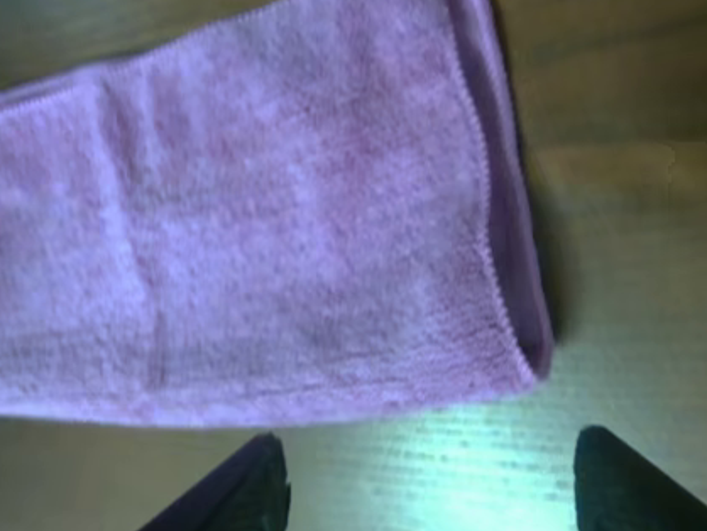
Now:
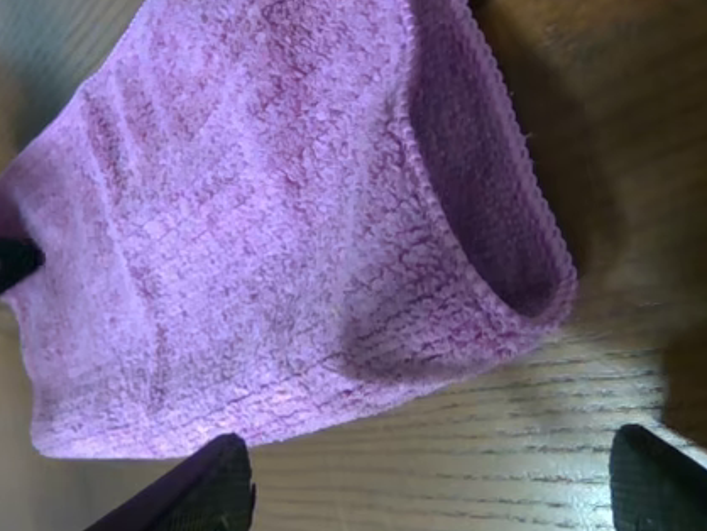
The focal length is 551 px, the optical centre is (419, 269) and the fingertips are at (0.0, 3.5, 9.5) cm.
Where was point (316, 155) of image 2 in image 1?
[368, 217]
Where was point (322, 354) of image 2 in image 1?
[379, 375]
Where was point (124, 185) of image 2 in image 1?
[139, 179]
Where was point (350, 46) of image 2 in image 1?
[421, 153]
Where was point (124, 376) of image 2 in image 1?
[104, 348]
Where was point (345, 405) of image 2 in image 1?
[383, 411]
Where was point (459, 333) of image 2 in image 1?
[497, 382]
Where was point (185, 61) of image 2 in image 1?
[249, 105]
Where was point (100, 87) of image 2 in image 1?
[123, 82]
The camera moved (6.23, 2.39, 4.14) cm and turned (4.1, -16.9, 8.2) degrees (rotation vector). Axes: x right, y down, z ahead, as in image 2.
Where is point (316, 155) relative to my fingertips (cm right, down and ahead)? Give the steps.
Same point in image 1: (368, 217)
Lens distortion: small
Without the rotation = (368, 217) rotated by (-4.1, 16.9, -8.2) degrees = (527, 252)
Disparity in x = 527 - 316 = 211 px
Pixels from centre = 527 - 419 = 108 px
Depth = (focal length * move right - pixels from centre * move ahead) / disparity = (551 * 6.23 - 108 * 4.14) / 211 = (3432.73 - 447.12) / 211 = 2985.61 / 211 = 14.1 cm
Right of the camera = (x - centre x) * depth / focal length = (316 - 419) * 14.1 / 551 = -2.6 cm
Down from the camera = (y - centre y) * depth / focal length = (155 - 269) * 14.1 / 551 = -2.9 cm
Offset = (right, down, depth) - fingertips = (-2.6, -2.9, 14.1) - (0.0, 3.5, 9.5) = (-2.6, -6.4, 4.6) cm
Between the fingers? no
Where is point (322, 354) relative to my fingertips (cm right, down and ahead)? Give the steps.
Same point in image 1: (379, 375)
Lens distortion: small
Without the rotation = (379, 375) rotated by (-4.1, 16.9, -8.2) degrees = (563, 413)
Disparity in x = 563 - 322 = 241 px
Pixels from centre = 563 - 419 = 144 px
Depth = (focal length * move right - pixels from centre * move ahead) / disparity = (551 * 6.23 - 144 * 4.14) / 241 = (3432.73 - 596.16) / 241 = 2836.57 / 241 = 11.8 cm
Right of the camera = (x - centre x) * depth / focal length = (322 - 419) * 11.8 / 551 = -2.1 cm
Down from the camera = (y - centre y) * depth / focal length = (354 - 269) * 11.8 / 551 = 1.8 cm
Offset = (right, down, depth) - fingertips = (-2.1, 1.8, 11.8) - (0.0, 3.5, 9.5) = (-2.1, -1.7, 2.3) cm
Between the fingers? no
